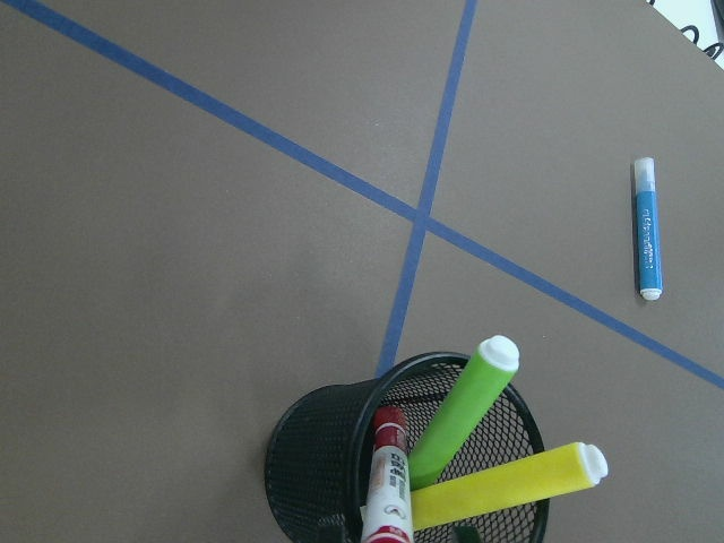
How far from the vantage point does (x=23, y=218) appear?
0.763ft

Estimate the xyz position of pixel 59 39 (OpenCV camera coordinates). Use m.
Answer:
(-0.152, -0.118, 0.262)

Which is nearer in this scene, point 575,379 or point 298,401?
point 298,401

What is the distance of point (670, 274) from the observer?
455 millimetres

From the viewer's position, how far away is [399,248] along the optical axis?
0.326 metres

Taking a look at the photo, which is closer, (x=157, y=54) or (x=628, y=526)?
(x=157, y=54)

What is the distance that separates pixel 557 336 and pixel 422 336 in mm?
114

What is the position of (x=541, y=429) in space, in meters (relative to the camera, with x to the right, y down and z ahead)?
(0.116, 0.101, 0.340)

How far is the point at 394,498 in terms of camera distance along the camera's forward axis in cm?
17.3

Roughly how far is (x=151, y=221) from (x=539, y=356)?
257 millimetres

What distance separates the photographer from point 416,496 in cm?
22.4

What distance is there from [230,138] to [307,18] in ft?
0.359

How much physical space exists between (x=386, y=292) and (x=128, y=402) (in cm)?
14.9

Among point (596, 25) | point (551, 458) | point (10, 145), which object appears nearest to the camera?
point (551, 458)

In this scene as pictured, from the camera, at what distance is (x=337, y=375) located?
0.283 metres

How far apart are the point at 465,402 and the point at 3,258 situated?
20.3cm

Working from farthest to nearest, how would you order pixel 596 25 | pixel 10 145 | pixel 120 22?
pixel 596 25, pixel 120 22, pixel 10 145

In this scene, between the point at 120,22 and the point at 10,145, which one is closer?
the point at 10,145

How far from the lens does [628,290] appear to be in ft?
1.382

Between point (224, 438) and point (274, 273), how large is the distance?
0.286 feet

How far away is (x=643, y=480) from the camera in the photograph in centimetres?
37.1

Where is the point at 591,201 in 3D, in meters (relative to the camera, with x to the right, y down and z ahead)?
(0.187, -0.059, 0.429)

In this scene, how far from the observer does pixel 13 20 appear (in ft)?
0.831
